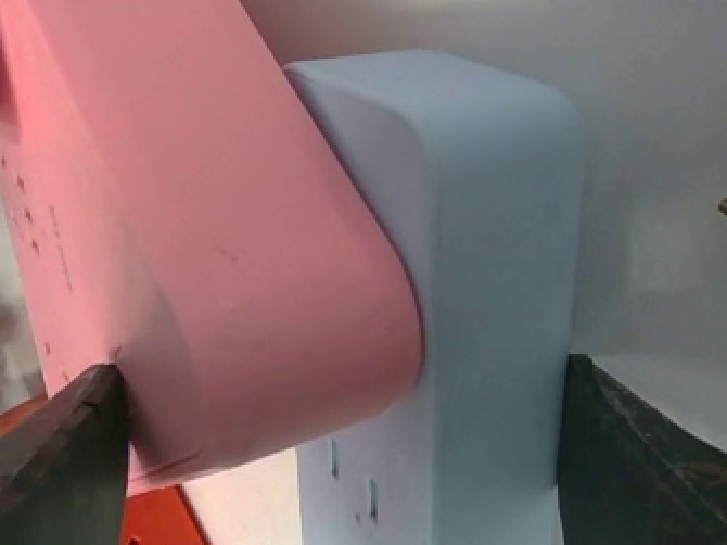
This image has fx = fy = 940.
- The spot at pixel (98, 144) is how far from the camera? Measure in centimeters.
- 12.2 cm
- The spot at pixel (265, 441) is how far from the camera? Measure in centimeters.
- 11.8 cm
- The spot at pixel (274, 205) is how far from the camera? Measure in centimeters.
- 12.0 cm
